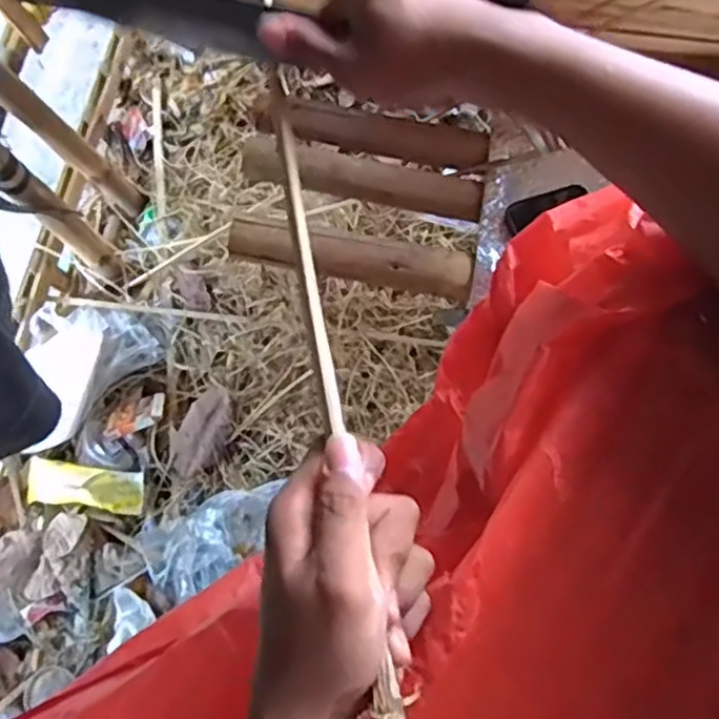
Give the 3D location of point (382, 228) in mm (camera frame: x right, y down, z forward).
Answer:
(37, -222, 1177)

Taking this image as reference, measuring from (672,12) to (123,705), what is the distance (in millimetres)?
658

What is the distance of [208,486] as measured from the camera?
1.118 m

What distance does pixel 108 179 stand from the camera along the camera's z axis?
1089 millimetres

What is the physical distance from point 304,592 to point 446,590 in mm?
83

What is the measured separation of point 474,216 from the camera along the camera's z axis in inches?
25.93

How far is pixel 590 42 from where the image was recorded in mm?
333

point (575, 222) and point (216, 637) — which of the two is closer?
point (216, 637)

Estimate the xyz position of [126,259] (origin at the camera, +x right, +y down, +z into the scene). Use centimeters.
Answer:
(-39.3, -17.3, 118.8)

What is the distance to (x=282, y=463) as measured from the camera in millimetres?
1113

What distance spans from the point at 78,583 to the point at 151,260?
20.10 inches

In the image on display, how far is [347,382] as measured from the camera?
1135 millimetres

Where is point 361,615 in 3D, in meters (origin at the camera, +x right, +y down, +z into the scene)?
(0.000, 0.104, 0.309)

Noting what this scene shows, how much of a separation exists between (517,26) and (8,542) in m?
1.046

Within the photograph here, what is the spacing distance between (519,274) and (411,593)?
224 millimetres

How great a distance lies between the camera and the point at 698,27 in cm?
61.0

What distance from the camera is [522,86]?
35.5 centimetres

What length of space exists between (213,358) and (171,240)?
0.720 ft

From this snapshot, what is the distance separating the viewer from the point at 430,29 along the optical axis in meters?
0.355

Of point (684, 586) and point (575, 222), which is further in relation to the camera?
point (575, 222)
